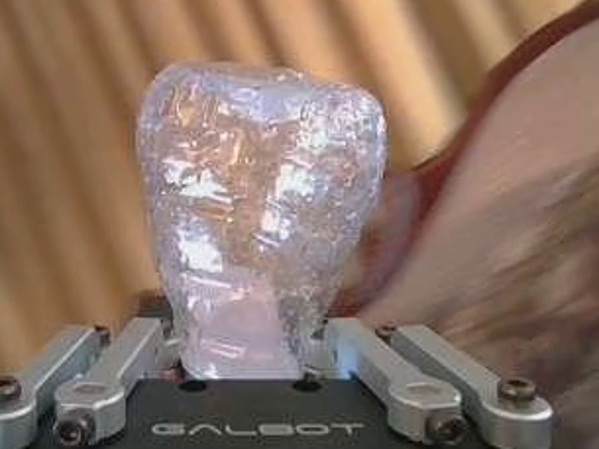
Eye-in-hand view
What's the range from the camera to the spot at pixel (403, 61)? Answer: 1.75 meters
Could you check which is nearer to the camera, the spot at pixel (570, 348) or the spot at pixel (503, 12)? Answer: The spot at pixel (570, 348)
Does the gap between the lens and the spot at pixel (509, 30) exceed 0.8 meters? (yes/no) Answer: Yes
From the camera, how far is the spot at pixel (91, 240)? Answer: 1.96 meters
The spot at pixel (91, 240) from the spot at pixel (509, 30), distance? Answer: 1.14 meters
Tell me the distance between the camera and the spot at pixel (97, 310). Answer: 2.00 meters
